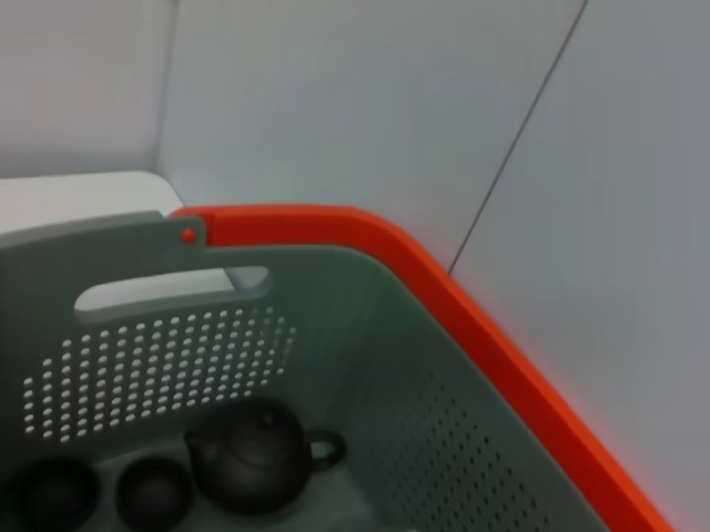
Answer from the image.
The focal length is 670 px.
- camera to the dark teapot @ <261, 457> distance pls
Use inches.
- Roughly 16.6 inches.
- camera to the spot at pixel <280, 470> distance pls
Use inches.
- Roughly 16.8 inches.
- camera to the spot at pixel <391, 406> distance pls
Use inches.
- Roughly 17.1 inches.
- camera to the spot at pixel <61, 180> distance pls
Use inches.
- Roughly 25.7 inches.
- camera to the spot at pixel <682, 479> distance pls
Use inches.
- Roughly 11.7 inches.
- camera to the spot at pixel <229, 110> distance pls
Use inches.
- Roughly 23.0 inches.
